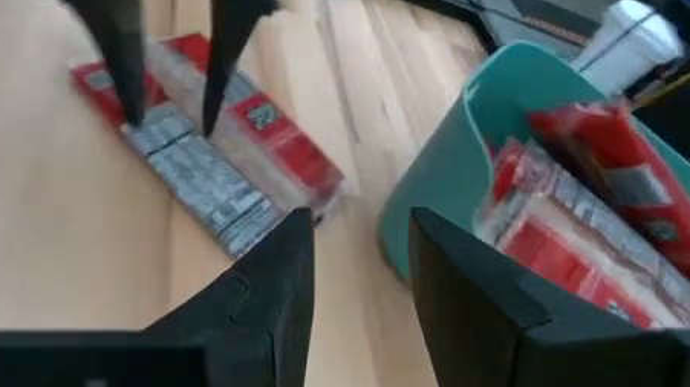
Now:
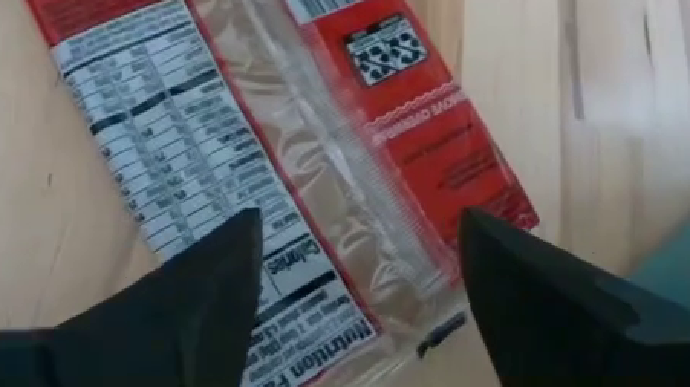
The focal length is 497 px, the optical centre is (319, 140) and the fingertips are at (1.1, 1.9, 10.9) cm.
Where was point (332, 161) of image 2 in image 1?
[252, 158]
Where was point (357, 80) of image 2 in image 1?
[254, 127]
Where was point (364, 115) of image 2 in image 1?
[261, 140]
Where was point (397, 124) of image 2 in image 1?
[276, 142]
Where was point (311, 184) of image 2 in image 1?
[244, 166]
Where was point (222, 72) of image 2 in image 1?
[196, 128]
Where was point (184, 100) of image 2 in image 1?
[183, 141]
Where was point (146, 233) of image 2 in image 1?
[180, 192]
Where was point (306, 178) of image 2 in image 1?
[242, 164]
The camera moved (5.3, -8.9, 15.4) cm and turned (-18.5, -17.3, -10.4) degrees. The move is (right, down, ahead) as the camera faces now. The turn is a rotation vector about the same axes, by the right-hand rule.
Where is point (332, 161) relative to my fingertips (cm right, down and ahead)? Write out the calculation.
Same point in image 1: (252, 158)
Lens distortion: small
Without the rotation = (252, 158) rotated by (18.5, 17.3, 10.4) degrees = (417, -6)
Disparity in y = -6 - 161 = -167 px
Pixels from centre = -6 - 140 = -146 px
Depth = (focal length * move down - pixels from centre * move ahead) / disparity = (497 * (-8.9) - (-146) * 15.4) / (-167) = (-4423.3 - (-2248.4)) / (-167) = -2174.9 / (-167) = 13.0 cm
Right of the camera = (x - centre x) * depth / focal length = (332 - 319) * 13.0 / 497 = 0.3 cm
Down from the camera = (y - centre y) * depth / focal length = (161 - 140) * 13.0 / 497 = 0.5 cm
Offset = (right, down, depth) - fingertips = (0.3, 0.5, 13.0) - (1.1, 1.9, 10.9) = (-0.8, -1.4, 2.1) cm
Would closing now pinch that exact spot? no
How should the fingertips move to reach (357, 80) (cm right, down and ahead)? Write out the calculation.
Same point in image 1: (254, 127)
Lens distortion: small
Without the rotation = (254, 127) rotated by (18.5, 17.3, 10.4) degrees = (426, -40)
Disparity in y = -40 - 80 = -120 px
Pixels from centre = -40 - 140 = -180 px
Depth = (focal length * move down - pixels from centre * move ahead) / disparity = (497 * (-8.9) - (-180) * 15.4) / (-120) = (-4423.3 - (-2772)) / (-120) = -1651.3 / (-120) = 13.8 cm
Right of the camera = (x - centre x) * depth / focal length = (357 - 319) * 13.8 / 497 = 1.1 cm
Down from the camera = (y - centre y) * depth / focal length = (80 - 140) * 13.8 / 497 = -1.7 cm
Offset = (right, down, depth) - fingertips = (1.1, -1.7, 13.8) - (1.1, 1.9, 10.9) = (0.0, -3.6, 2.9) cm
Would closing now pinch that exact spot? no
